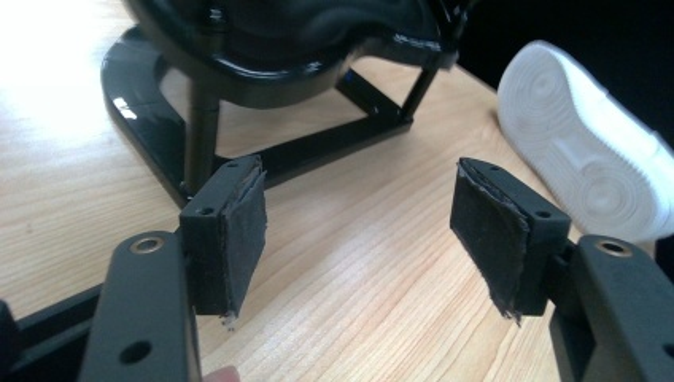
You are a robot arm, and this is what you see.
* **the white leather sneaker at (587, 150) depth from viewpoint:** 37.4 centimetres
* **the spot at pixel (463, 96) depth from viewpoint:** 52.4 centimetres
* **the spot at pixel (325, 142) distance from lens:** 30.4 centimetres
